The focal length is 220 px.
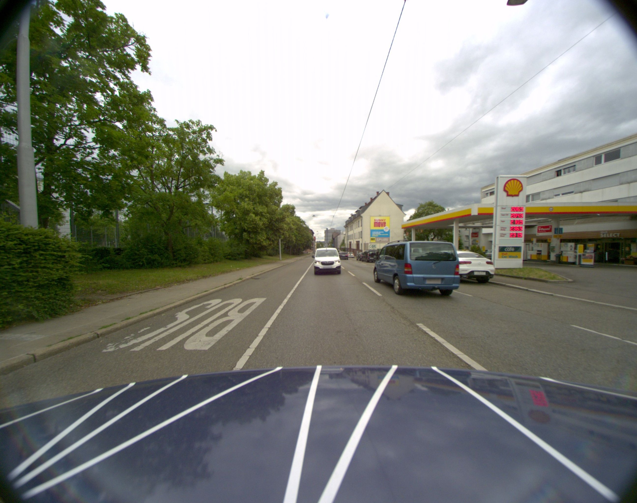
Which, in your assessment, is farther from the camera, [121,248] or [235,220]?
[235,220]

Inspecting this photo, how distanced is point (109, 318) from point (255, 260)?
23780 mm

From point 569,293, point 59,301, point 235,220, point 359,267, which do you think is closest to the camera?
point 59,301

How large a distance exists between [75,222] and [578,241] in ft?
167

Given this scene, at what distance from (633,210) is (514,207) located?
44.0ft

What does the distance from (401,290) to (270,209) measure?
22.9 meters

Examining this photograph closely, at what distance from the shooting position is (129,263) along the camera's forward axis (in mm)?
12688

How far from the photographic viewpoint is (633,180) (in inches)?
879

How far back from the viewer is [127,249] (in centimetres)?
1380

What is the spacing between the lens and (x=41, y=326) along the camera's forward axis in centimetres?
472

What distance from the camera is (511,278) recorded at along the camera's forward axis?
12246 millimetres

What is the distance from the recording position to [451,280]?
6077 millimetres

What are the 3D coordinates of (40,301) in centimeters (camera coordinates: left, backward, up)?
(591, -474, -100)

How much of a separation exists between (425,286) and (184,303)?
7.42 meters

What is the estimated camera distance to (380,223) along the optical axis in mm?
56146

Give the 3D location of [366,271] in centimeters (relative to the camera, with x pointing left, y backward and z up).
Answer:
(-390, -1877, -146)

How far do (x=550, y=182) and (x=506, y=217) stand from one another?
2676 cm

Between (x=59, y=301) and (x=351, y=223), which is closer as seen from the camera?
(x=59, y=301)

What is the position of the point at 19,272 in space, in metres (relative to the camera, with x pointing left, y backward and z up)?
(5.95, -4.43, -0.36)

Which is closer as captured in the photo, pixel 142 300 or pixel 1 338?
pixel 1 338

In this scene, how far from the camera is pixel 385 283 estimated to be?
903 cm

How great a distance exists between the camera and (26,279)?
468cm

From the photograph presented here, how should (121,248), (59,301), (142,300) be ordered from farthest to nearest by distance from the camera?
(121,248), (142,300), (59,301)
